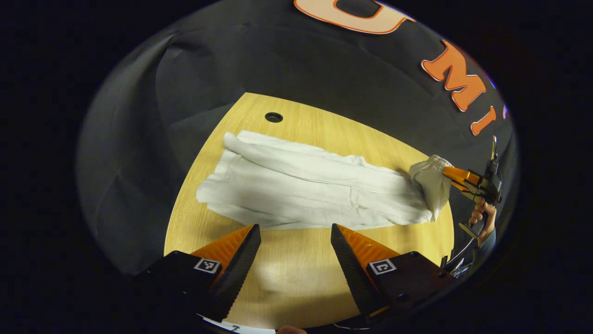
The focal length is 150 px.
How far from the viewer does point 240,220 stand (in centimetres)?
21.9

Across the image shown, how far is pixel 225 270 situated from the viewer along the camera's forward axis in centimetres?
6.3

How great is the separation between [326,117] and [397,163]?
1.144 ft

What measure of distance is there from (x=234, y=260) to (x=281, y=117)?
1.450 ft

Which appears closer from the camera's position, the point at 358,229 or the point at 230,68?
the point at 358,229

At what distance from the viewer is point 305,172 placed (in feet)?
1.038

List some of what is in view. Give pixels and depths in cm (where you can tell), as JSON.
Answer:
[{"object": "wooden table", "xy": [297, 278], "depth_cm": 18.4}, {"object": "elastic waist", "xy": [438, 162]}]

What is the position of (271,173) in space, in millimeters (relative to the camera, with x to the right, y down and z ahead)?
(-49, 8, 292)

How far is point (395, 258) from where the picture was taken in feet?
0.210

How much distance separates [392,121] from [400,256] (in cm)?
64.8

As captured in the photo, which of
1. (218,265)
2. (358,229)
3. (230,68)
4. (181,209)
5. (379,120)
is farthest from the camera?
(379,120)

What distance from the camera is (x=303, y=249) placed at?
0.727 ft

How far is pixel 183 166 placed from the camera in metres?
0.464

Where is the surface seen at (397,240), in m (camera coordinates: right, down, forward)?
(0.270, 0.214, 0.281)

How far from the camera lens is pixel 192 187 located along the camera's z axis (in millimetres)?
224

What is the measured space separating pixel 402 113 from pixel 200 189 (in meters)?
0.720

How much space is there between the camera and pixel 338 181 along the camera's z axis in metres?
0.333

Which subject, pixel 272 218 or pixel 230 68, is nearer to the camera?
pixel 272 218
